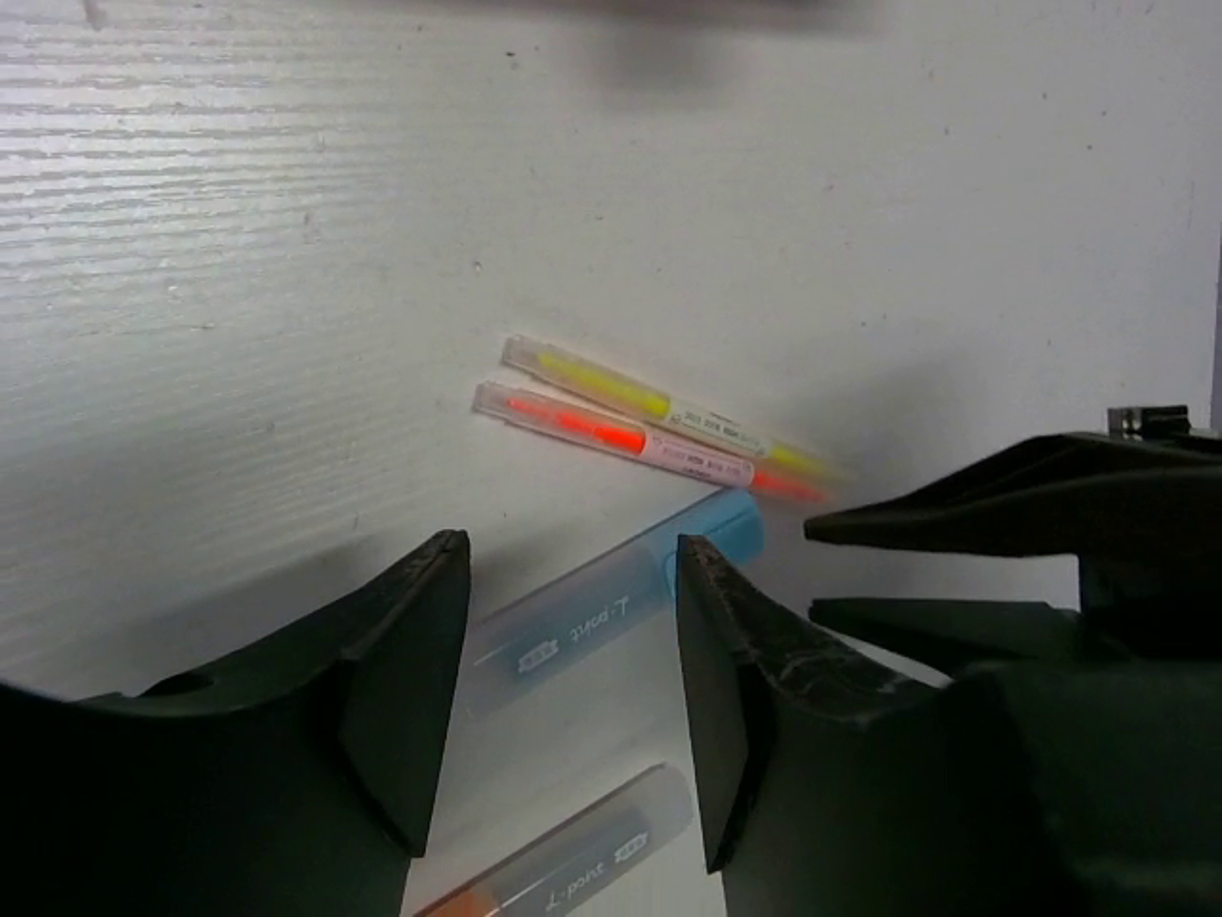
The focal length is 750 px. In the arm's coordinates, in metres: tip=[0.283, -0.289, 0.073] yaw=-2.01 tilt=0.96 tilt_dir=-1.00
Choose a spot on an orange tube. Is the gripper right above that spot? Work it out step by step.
Orange tube: pixel (573, 870)
Going straight down, the gripper lands at: (441, 508)
Error right in the image ≈ 0.036 m
Error up in the image ≈ -0.112 m
Image right, in the arm's axes = (cos(yaw), sin(yaw)) = (cos(-2.01), sin(-2.01)) = (-0.425, -0.905)
Image up, in the arm's axes = (-sin(yaw), cos(yaw)) = (0.905, -0.425)
Move = error right × image right + error up × image up = 0.036 × (-0.425, -0.905) + (-0.112) × (0.905, -0.425) = (-0.117, 0.015) m
Goal = tip + move = (0.283, -0.289) + (-0.117, 0.015) = (0.166, -0.274) m
Length of the move = √((-0.117)² + 0.015²) = 0.118 m
Lined up (within 0.02 m)? 0.118 ≥ 0.02, so no
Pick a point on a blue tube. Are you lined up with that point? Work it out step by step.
Blue tube: pixel (608, 604)
Going straight down, the gripper lands at: (441, 508)
Error right in the image ≈ 0.045 m
Error up in the image ≈ -0.031 m
Image right, in the arm's axes = (cos(yaw), sin(yaw)) = (cos(-2.01), sin(-2.01)) = (-0.425, -0.905)
Image up, in the arm's axes = (-sin(yaw), cos(yaw)) = (0.905, -0.425)
Move = error right × image right + error up × image up = 0.045 × (-0.425, -0.905) + (-0.031) × (0.905, -0.425) = (-0.047, -0.028) m
Goal = tip + move = (0.283, -0.289) + (-0.047, -0.028) = (0.236, -0.317) m
Length of the move = √((-0.047)² + (-0.028)²) = 0.055 m
Lined up (within 0.02 m)? 0.055 ≥ 0.02, so no
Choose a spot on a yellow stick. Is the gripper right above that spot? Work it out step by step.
Yellow stick: pixel (608, 388)
Going straight down, the gripper lands at: (441, 508)
Error right in the image ≈ 0.050 m
Error up in the image ≈ 0.031 m
Image right, in the arm's axes = (cos(yaw), sin(yaw)) = (cos(-2.01), sin(-2.01)) = (-0.425, -0.905)
Image up, in the arm's axes = (-sin(yaw), cos(yaw)) = (0.905, -0.425)
Move = error right × image right + error up × image up = 0.050 × (-0.425, -0.905) + 0.031 × (0.905, -0.425) = (0.007, -0.058) m
Goal = tip + move = (0.283, -0.289) + (0.007, -0.058) = (0.290, -0.347) m
Length of the move = √(0.007² + (-0.058)²) = 0.058 m
Lined up (within 0.02 m)? 0.058 ≥ 0.02, so no
